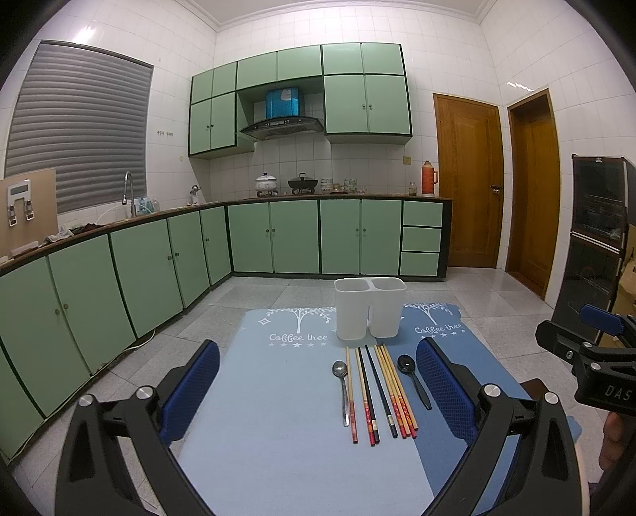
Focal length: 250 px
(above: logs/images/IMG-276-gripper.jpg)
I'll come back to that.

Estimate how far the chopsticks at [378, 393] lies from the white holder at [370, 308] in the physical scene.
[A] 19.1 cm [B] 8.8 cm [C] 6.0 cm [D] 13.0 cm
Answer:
A
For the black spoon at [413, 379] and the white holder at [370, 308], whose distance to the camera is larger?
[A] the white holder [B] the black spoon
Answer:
A
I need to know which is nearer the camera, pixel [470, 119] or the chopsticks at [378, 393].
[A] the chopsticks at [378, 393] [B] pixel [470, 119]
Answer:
A
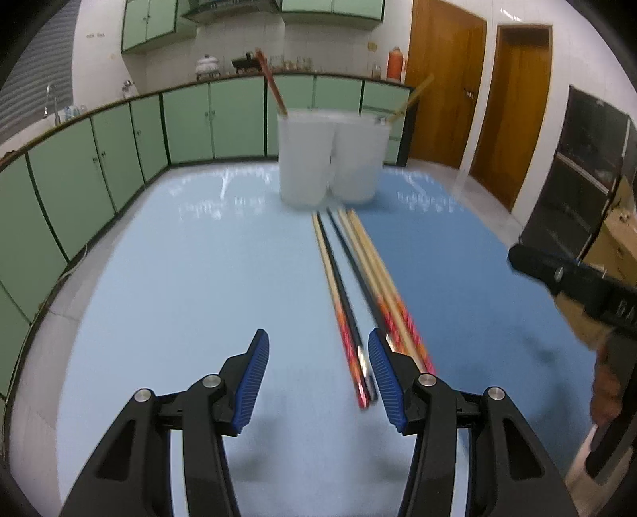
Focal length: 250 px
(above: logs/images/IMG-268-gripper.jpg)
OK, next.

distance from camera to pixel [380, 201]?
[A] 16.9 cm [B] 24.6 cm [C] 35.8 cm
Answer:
C
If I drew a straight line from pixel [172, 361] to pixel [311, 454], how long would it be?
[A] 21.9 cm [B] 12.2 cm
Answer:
B
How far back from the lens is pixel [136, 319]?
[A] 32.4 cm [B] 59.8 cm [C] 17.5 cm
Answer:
C
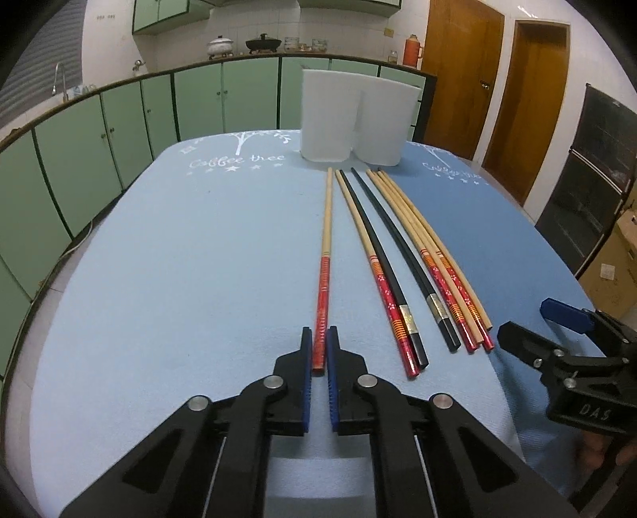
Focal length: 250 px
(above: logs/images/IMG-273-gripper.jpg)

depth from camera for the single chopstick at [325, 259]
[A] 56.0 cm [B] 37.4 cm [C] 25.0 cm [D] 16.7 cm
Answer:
D
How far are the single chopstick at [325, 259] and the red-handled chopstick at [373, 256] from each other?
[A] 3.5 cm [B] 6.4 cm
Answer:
A
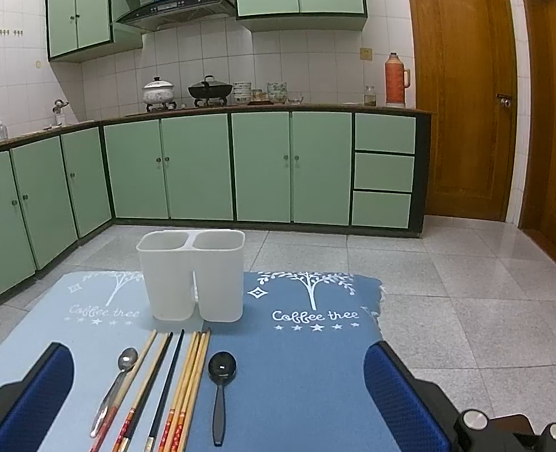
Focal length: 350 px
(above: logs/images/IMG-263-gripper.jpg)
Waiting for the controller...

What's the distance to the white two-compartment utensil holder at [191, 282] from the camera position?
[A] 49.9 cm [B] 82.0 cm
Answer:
A
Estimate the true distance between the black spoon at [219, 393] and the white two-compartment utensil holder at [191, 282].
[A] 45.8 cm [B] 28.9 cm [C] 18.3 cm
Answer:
C
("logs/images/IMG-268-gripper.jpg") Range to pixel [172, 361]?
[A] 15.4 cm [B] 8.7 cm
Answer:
A
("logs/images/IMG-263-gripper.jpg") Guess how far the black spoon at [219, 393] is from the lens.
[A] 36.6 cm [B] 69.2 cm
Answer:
A
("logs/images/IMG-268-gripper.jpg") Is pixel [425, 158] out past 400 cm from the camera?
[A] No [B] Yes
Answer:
A
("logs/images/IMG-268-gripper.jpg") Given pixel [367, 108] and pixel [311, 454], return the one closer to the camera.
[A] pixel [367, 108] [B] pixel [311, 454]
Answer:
B
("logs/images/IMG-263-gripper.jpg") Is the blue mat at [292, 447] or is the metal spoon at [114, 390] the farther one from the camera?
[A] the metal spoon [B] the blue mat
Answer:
A
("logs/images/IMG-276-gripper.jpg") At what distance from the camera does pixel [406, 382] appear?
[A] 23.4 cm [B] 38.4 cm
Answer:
B
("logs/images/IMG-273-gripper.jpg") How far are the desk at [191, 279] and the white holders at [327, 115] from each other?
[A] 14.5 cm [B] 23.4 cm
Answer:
B
